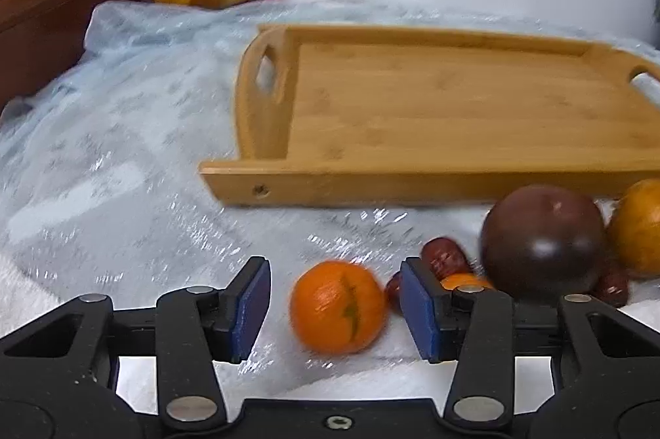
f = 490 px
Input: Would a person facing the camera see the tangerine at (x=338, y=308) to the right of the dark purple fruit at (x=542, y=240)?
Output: Yes.
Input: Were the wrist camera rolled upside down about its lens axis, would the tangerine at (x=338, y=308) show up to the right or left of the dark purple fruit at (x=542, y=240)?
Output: Right.
